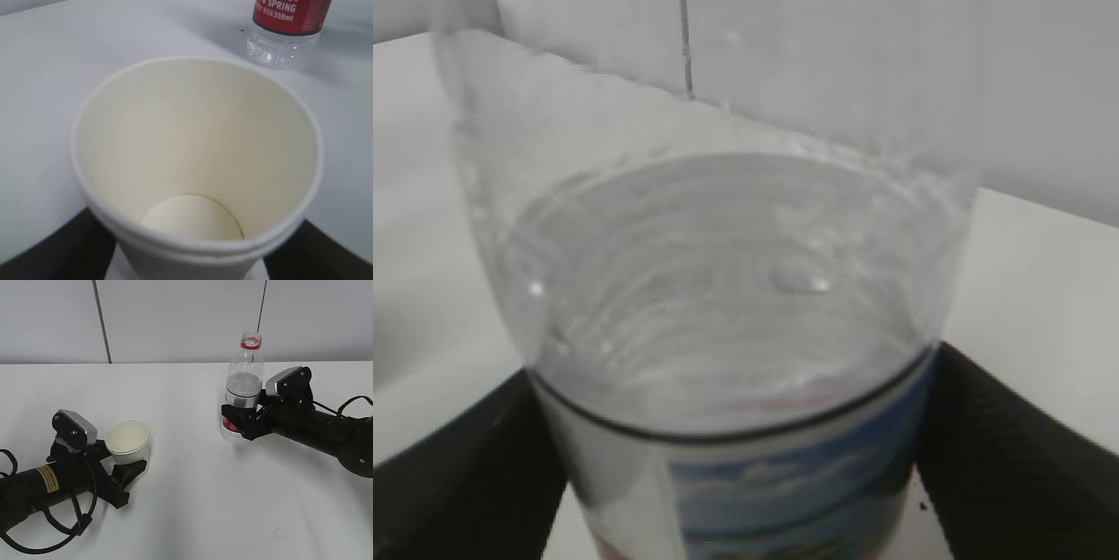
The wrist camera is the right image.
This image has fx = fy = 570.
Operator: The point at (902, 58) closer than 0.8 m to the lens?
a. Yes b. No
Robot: a. Yes
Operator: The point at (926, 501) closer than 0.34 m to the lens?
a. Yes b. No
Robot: a. Yes
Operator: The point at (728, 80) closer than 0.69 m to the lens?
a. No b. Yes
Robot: b. Yes
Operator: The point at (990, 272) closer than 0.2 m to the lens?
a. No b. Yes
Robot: a. No
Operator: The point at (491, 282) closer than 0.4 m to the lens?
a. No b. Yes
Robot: b. Yes
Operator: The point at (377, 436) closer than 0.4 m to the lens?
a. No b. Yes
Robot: b. Yes
